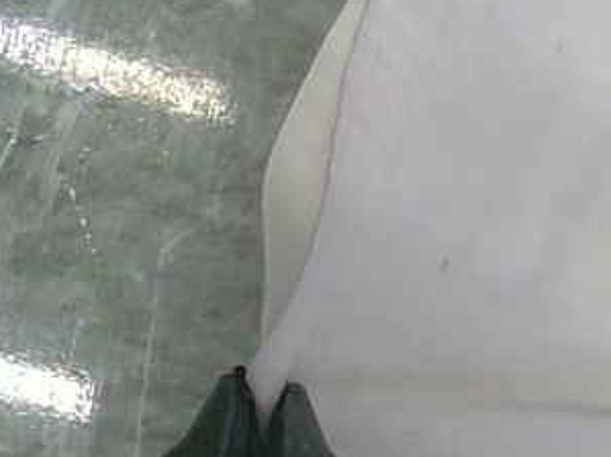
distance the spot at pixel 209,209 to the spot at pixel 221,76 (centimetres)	3.9
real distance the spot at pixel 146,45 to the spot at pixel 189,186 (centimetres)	4.2
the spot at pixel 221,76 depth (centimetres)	24.2
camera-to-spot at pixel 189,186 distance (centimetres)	24.2
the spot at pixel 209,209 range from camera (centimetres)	24.3
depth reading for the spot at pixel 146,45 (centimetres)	23.8
